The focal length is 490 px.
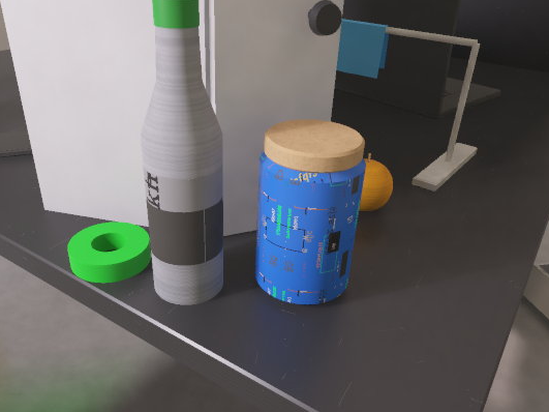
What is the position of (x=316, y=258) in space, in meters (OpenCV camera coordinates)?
(0.033, 0.041, 0.383)

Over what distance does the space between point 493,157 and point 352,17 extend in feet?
1.217

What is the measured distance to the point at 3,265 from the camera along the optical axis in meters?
1.543

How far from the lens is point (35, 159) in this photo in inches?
19.72

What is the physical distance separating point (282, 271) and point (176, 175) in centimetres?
11.6

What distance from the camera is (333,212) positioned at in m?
0.367

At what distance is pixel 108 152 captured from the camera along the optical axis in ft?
1.568

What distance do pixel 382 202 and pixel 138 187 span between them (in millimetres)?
258

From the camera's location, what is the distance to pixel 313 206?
1.184 ft

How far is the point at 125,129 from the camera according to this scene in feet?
1.516

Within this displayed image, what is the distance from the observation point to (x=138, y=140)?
1.524ft

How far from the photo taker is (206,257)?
0.390m

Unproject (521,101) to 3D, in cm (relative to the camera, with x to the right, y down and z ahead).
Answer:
(47.9, -20.1, 97.6)

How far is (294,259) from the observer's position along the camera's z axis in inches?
15.15

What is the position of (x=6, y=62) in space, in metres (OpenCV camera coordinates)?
(-0.582, -0.310, 1.068)
